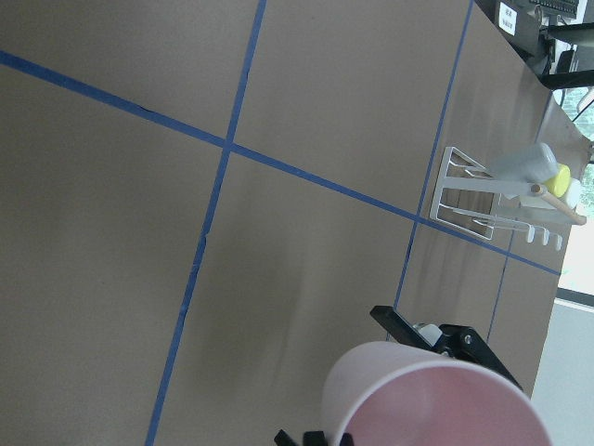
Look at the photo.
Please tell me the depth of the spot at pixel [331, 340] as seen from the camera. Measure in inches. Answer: About 25.2 inches.
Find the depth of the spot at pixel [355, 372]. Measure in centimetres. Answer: 23.7 centimetres.
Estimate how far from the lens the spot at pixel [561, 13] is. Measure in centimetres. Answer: It's 120.4 centimetres away.
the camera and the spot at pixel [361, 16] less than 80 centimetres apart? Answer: yes
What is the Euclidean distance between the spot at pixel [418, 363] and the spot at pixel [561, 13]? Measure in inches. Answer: 54.0 inches or so.
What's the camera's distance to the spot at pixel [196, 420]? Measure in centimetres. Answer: Approximately 50.2 centimetres.
